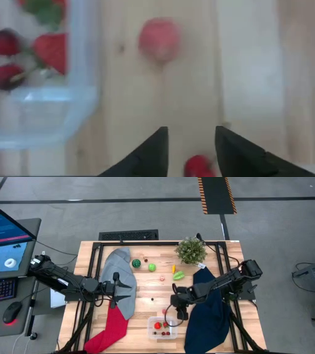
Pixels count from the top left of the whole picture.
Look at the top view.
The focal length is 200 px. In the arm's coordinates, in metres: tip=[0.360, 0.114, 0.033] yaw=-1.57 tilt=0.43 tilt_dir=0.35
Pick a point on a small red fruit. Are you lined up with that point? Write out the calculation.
Small red fruit: at (199, 174)
Going straight down, the gripper lands at: (196, 126)
Gap right in the picture ≈ 0.003 m
Gap up in the picture ≈ -0.032 m
Picture right, in the arm's axes = (cos(yaw), sin(yaw)) = (cos(-1.57), sin(-1.57)) = (0.001, -1.000)
Picture up, in the arm's axes = (-sin(yaw), cos(yaw)) = (1.000, 0.001)
Move = gap right · picture right + gap up · picture up = 0.003 · (0.001, -1.000) + (-0.032) · (1.000, 0.001) = (-0.032, -0.003) m
Goal = tip + move = (0.360, 0.114) + (-0.032, -0.003) = (0.328, 0.111) m
Distance to move = √((-0.032)² + (-0.003)²) = 0.032 m
Lined up (within 0.02 m)? 0.032 ≥ 0.02, so no
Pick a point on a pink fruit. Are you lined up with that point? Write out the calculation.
Pink fruit: at (159, 39)
Going straight down, the gripper lands at: (196, 126)
Gap right in the picture ≈ -0.024 m
Gap up in the picture ≈ 0.060 m
Picture right, in the arm's axes = (cos(yaw), sin(yaw)) = (cos(-1.57), sin(-1.57)) = (0.001, -1.000)
Picture up, in the arm's axes = (-sin(yaw), cos(yaw)) = (1.000, 0.001)
Move = gap right · picture right + gap up · picture up = -0.024 · (0.001, -1.000) + 0.060 · (1.000, 0.001) = (0.060, 0.024) m
Goal = tip + move = (0.360, 0.114) + (0.060, 0.024) = (0.420, 0.138) m
Distance to move = √(0.060² + 0.024²) = 0.065 m
Lined up (within 0.02 m)? 0.065 ≥ 0.02, so no
